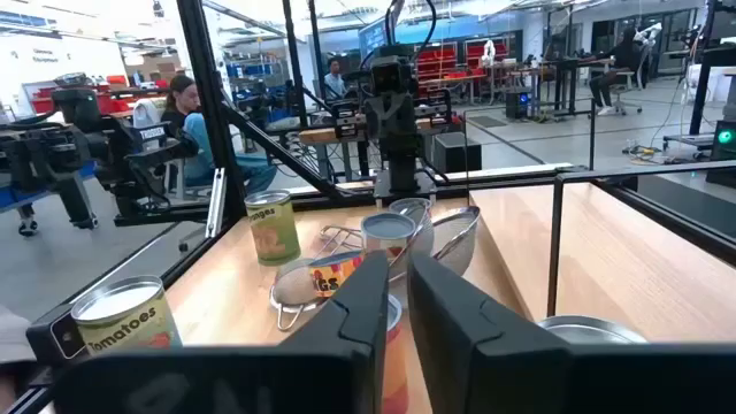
Input: The white-topped can — left of the gripper or not? Yes or no?
Output: Yes
Input: How far in front of the tool tip does the white-topped can sit along the gripper's pointing direction, ignoring sideways offset? No need to be exact.
Output: 148 mm
Input: In the wrist cam, what up/down offset separates the end effector's pointing axis from the white-topped can? No need to be exact.
Output: Down 125 mm
